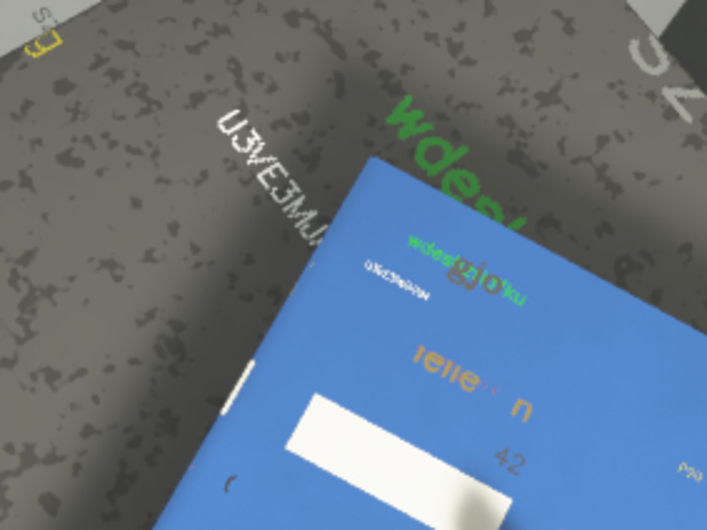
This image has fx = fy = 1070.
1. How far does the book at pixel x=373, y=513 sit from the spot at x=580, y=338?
62 millimeters
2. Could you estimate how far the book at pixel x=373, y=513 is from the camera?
229 millimeters
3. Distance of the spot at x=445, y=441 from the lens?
235 millimeters
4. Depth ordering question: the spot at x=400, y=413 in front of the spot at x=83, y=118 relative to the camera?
Yes
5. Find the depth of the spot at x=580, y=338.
245 millimeters
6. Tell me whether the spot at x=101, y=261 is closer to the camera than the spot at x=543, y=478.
No
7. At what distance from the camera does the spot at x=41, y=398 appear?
260 millimeters
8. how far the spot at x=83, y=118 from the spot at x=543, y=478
148 millimeters
